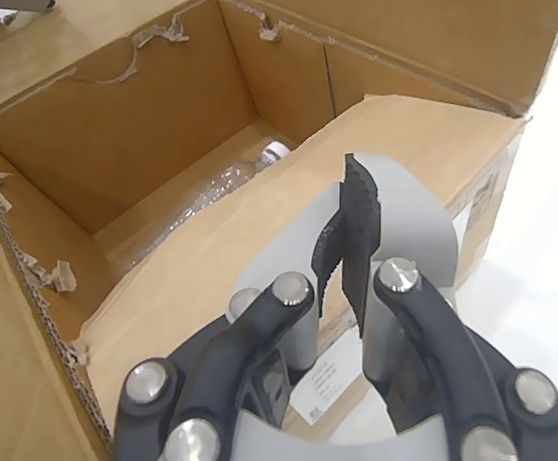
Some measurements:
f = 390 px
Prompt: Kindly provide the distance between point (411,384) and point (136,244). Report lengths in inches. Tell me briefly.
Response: Point (136,244) lies at a distance from point (411,384) of about 14.4 inches.

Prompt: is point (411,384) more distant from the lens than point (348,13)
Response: no

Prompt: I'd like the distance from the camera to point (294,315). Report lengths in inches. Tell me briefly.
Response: In camera coordinates, point (294,315) has a depth of 3.3 inches.

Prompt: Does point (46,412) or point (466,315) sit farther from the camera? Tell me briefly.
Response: Measured from the camera, the farther of point (46,412) and point (466,315) is point (466,315).

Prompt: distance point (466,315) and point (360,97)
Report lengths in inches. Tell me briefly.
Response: Measured in 3D, the distance from point (466,315) to point (360,97) is 7.4 inches.

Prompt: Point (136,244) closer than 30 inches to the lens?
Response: yes

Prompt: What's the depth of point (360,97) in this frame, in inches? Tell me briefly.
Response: In camera coordinates, point (360,97) has a depth of 11.0 inches.

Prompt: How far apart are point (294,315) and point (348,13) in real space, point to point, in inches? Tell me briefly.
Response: Measured point to point, point (294,315) and point (348,13) are 8.9 inches apart.

